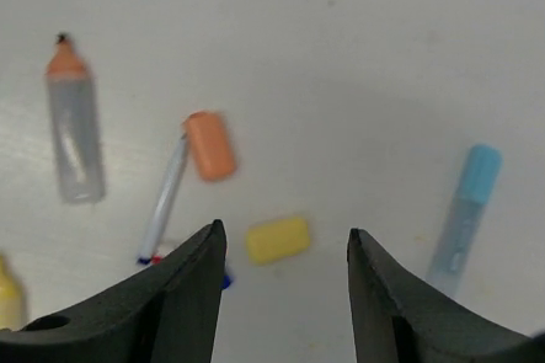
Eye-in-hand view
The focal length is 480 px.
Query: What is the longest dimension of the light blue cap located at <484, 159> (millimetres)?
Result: 44 millimetres.
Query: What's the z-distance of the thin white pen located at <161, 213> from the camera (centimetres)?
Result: 30.6 centimetres.
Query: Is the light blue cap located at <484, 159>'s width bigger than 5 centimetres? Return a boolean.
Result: False
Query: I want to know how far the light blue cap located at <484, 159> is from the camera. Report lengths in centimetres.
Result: 35.7 centimetres.
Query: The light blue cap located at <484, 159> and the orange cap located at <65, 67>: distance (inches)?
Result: 11.4 inches.
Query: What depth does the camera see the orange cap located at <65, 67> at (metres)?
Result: 0.288 metres.
